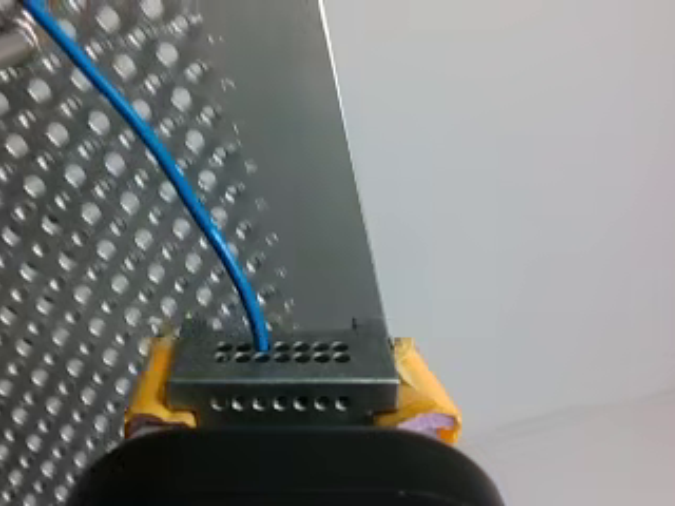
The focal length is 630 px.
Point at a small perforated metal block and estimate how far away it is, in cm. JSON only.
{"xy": [321, 382], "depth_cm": 11.1}
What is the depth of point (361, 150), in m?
0.319
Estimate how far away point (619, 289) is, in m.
0.372
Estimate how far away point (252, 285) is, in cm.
34.1
